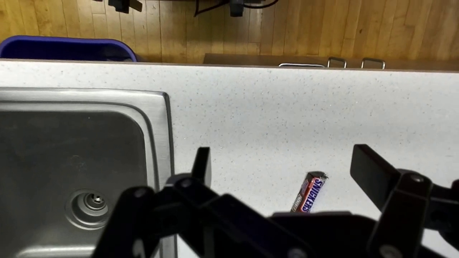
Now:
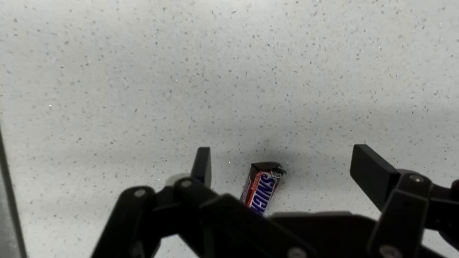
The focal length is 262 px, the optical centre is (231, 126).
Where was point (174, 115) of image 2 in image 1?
[267, 146]
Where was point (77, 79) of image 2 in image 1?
[218, 128]
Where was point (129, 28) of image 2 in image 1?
[249, 102]
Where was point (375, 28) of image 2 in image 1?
[381, 99]
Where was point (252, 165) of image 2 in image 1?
[308, 173]
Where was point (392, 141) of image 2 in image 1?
[388, 159]
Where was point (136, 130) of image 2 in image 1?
[245, 154]
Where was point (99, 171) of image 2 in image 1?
[222, 177]
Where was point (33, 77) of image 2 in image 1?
[195, 128]
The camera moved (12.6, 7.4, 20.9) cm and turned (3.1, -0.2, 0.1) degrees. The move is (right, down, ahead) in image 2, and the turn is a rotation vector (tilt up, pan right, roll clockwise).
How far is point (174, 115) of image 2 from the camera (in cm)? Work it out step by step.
Same point in image 1: (267, 146)
Lens distortion: small
Corrected for the turn = (267, 146) rotated by (-3.1, 0.2, -0.1) degrees = (268, 160)
Parallax in x = 268 - 174 = 94 px
Pixels from centre = 268 - 231 = 37 px
Depth = (focal length * move right - pixels from centre * move ahead) / parallax = (262 * 12.6 - 37 * 20.9) / 94 = (3301.2 - 773.3) / 94 = 2527.9 / 94 = 26.9 cm
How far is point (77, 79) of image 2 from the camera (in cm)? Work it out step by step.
Same point in image 1: (218, 128)
Lens distortion: small
Corrected for the turn = (218, 128) rotated by (-3.1, 0.2, -0.1) degrees = (219, 142)
Parallax in x = 219 - 77 = 142 px
Pixels from centre = 219 - 231 = -12 px
Depth = (focal length * move right - pixels from centre * move ahead) / parallax = (262 * 12.6 - (-12) * 20.9) / 142 = (3301.2 - (-250.8)) / 142 = 3552 / 142 = 25.0 cm
